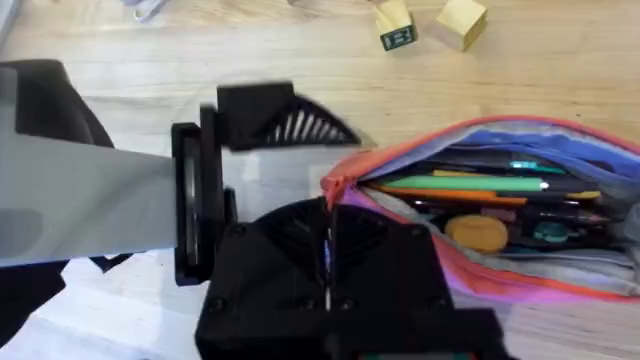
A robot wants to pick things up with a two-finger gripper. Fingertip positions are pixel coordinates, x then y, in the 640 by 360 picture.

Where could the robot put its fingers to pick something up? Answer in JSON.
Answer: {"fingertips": [[223, 75], [288, 150]]}

